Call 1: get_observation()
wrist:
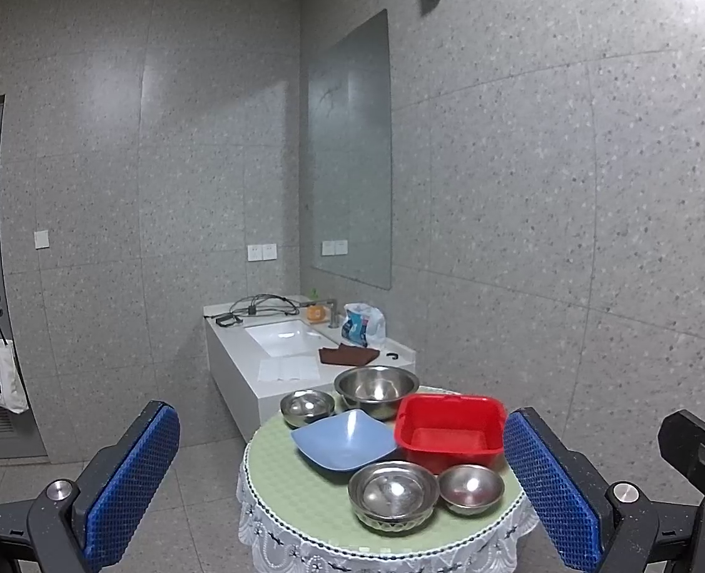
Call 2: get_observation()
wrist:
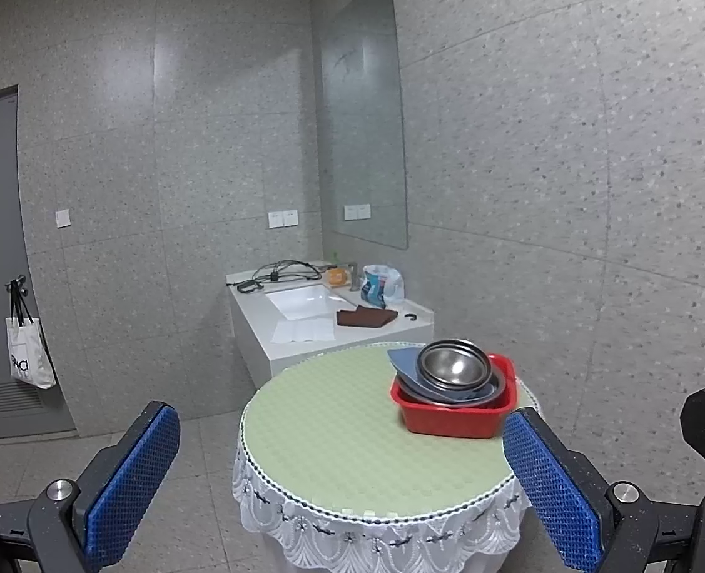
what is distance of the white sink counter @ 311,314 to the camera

1.50 m

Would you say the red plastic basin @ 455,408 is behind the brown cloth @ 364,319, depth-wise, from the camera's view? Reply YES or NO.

NO

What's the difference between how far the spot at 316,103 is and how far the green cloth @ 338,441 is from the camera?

1.37 m

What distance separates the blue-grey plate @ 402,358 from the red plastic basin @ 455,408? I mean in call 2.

0.13 m

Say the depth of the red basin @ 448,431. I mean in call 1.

0.82 m

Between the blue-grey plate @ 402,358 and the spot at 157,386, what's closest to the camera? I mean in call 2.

the blue-grey plate @ 402,358

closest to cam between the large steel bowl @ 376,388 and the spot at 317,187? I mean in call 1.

the large steel bowl @ 376,388

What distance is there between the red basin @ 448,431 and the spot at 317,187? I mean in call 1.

1.48 m

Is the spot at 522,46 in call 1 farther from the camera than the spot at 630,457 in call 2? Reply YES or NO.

YES

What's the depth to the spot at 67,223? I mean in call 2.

1.62 m

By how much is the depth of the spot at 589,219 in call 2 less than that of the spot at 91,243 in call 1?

0.93 m

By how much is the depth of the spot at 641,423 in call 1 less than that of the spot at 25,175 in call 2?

0.77 m

